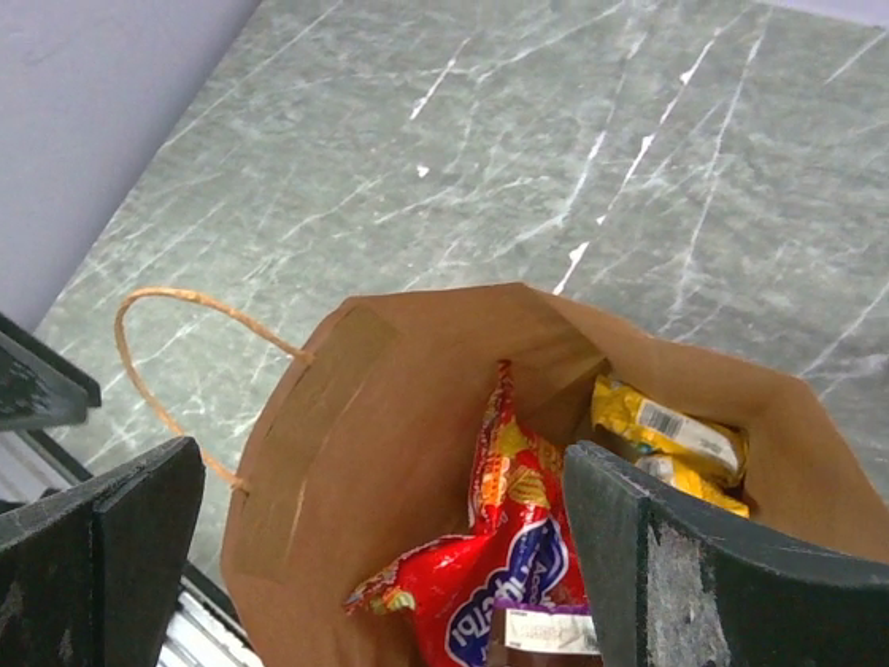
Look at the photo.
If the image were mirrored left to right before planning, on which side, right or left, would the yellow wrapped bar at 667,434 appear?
Left.
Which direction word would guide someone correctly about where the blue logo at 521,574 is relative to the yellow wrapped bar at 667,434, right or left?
Left.
